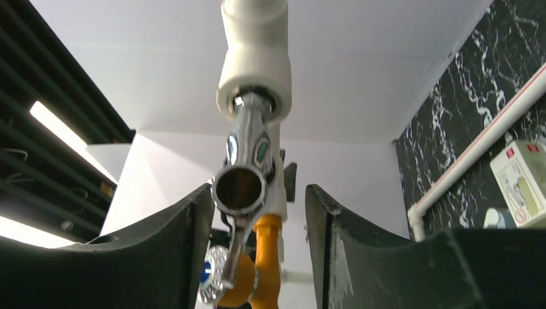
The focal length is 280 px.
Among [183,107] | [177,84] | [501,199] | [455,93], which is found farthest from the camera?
[183,107]

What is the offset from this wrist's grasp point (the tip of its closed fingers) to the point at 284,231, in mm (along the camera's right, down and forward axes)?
(40, 207, 698)

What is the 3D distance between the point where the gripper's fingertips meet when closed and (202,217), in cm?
3.6

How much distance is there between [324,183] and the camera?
3.054 ft

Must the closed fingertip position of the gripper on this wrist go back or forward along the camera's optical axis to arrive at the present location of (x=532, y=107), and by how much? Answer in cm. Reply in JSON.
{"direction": "forward", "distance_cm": 26.1}

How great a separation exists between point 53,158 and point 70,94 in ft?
1.940

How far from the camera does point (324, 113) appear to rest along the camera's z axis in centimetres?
86.9

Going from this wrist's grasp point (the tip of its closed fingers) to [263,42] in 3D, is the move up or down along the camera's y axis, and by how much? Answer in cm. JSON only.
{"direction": "up", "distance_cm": 7.4}

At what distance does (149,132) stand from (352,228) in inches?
43.27

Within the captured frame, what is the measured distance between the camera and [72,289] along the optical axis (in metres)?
0.049

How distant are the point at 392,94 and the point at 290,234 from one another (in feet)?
1.636

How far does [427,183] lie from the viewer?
2.311ft

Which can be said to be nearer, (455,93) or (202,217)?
(202,217)

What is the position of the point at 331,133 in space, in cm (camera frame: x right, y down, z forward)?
(20.0, -8.2, 95.8)

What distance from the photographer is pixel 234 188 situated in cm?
10.7

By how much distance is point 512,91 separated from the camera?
0.451 meters

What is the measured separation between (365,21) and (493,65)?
0.833ft

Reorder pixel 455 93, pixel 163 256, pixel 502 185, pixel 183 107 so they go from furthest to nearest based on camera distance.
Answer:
pixel 183 107 > pixel 455 93 > pixel 502 185 > pixel 163 256

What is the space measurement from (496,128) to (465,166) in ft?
0.350

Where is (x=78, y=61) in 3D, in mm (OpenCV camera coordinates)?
(-536, -264, 760)

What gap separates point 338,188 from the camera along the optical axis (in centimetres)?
92.1

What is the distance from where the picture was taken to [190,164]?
3.236 feet

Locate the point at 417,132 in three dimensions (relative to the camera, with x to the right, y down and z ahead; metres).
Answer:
(0.406, -0.069, 0.783)

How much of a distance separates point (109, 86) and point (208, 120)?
0.315 metres

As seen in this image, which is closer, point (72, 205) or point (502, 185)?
point (502, 185)

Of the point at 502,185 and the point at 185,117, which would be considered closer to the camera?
the point at 502,185

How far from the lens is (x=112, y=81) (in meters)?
0.823
